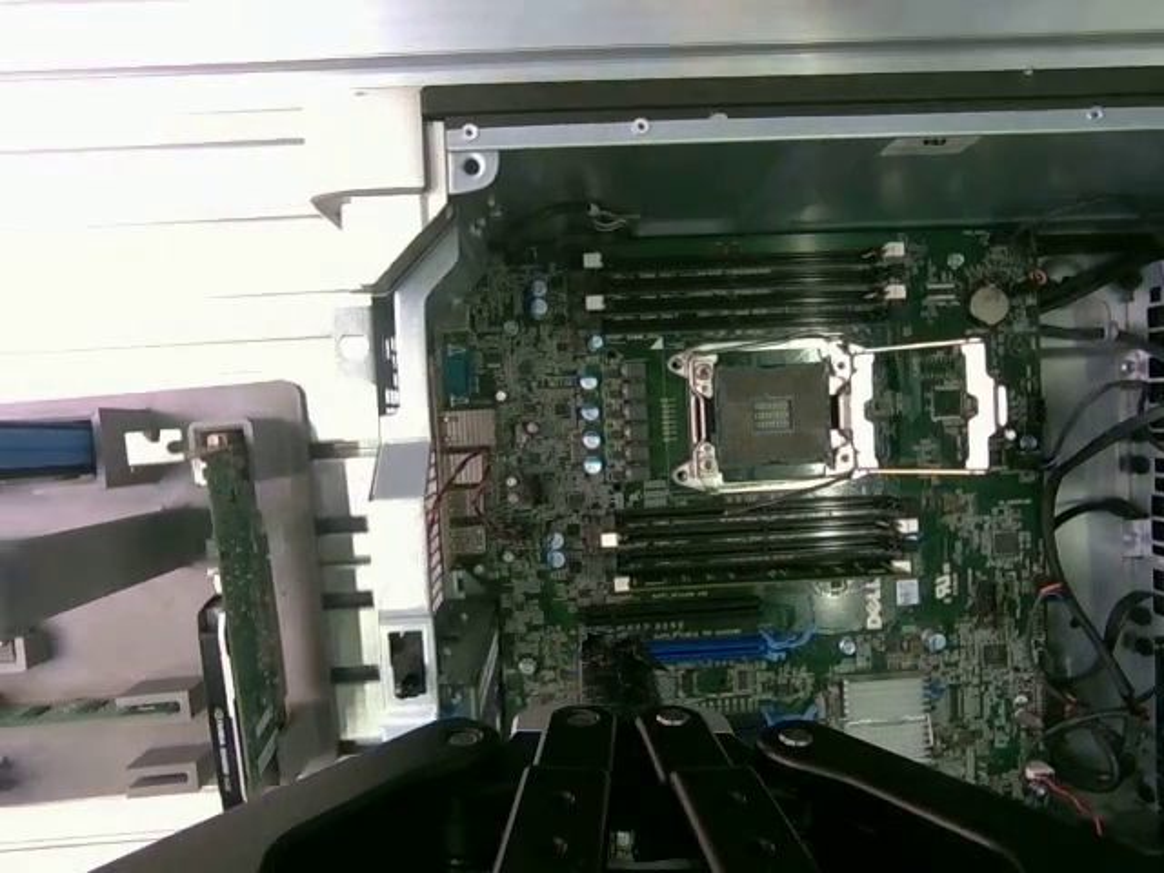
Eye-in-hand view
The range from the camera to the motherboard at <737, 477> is 36.1 centimetres.
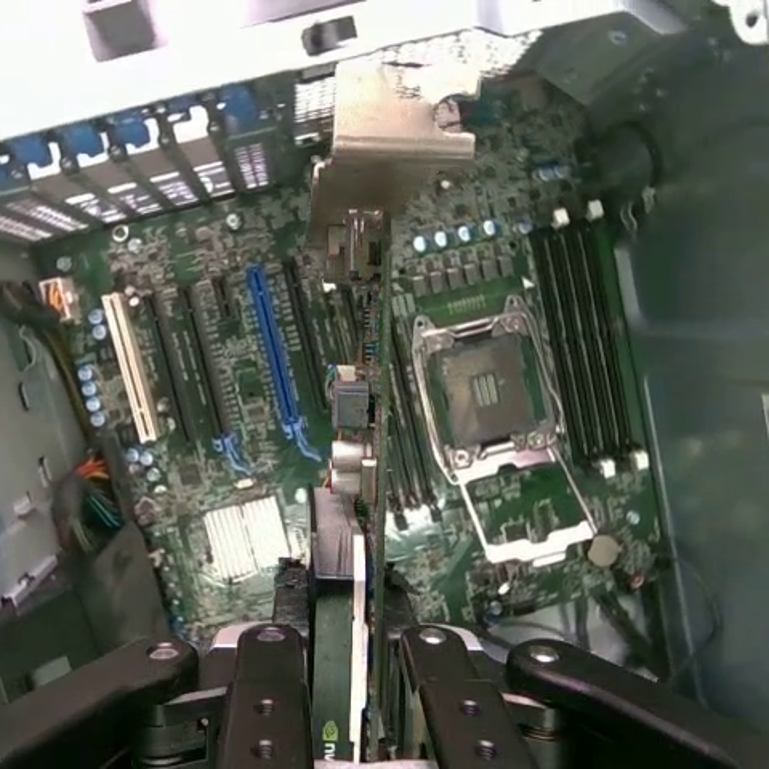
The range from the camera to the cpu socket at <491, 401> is 37.4 centimetres.
